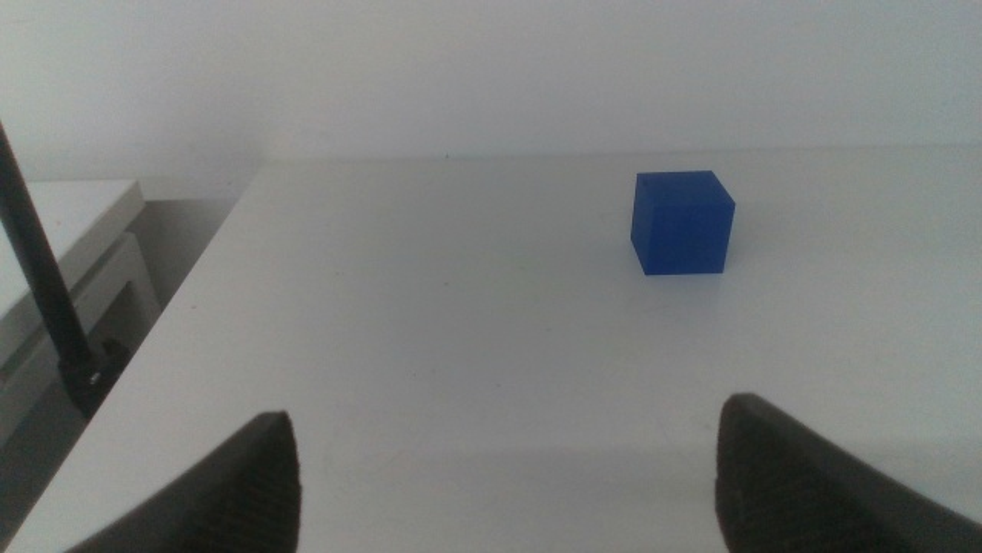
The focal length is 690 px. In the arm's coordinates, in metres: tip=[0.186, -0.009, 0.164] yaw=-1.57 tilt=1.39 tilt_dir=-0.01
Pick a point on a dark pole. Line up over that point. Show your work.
Dark pole: at (45, 292)
Where the gripper would land: below the image
Offset right in the image ≈ -0.283 m
Offset up in the image ≈ 0.289 m
Image right, in the arm's axes = (cos(yaw), sin(yaw)) = (cos(-1.57), sin(-1.57)) = (0.001, -1.000)
Image up, in the arm's axes = (-sin(yaw), cos(yaw)) = (1.000, 0.001)
Move = offset right · image right + offset up · image up = -0.283 · (0.001, -1.000) + 0.289 · (1.000, 0.001) = (0.289, 0.283) m
New position = tip + move = (0.186, -0.009) + (0.289, 0.283) = (0.475, 0.274) m
Distance to move = √(0.289² + 0.283²) = 0.404 m
Already lined up (within 0.02 m)? 0.404 ≥ 0.02, so no
